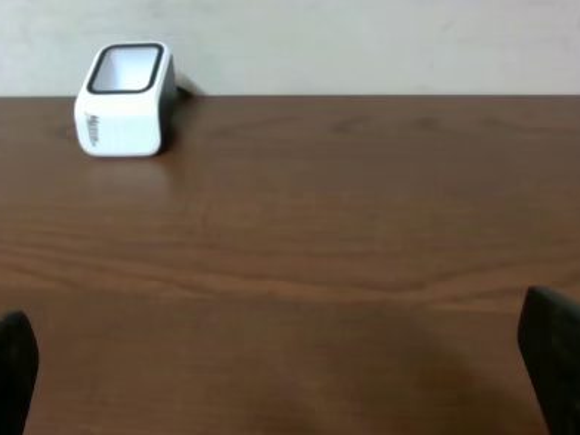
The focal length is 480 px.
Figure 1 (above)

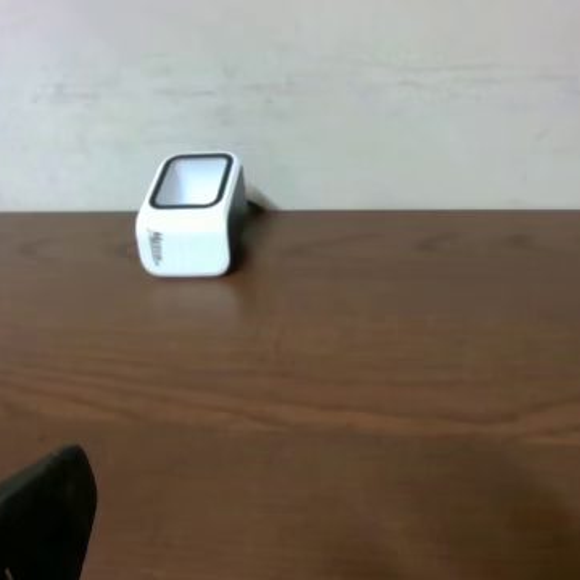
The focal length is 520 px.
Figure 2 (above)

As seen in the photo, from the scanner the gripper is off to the right.
